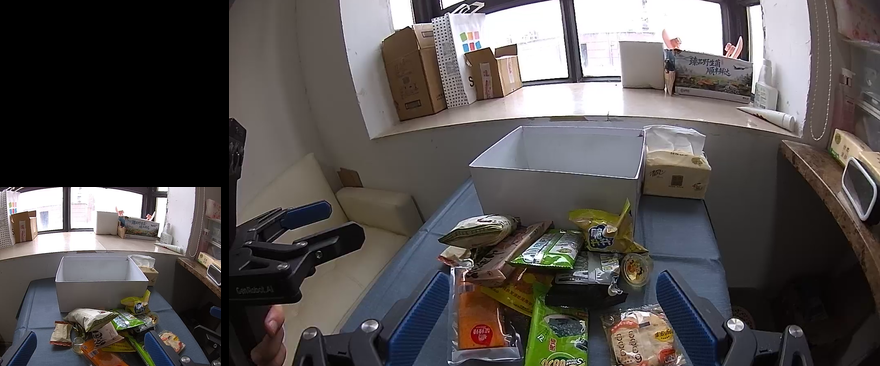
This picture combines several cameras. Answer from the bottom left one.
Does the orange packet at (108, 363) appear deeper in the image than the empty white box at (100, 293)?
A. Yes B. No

B

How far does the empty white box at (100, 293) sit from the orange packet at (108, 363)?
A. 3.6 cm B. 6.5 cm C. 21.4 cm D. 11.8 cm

C

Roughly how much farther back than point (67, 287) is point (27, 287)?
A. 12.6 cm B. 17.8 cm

B

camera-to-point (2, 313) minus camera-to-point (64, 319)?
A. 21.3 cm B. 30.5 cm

A

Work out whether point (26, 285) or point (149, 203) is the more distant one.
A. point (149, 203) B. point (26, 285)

A

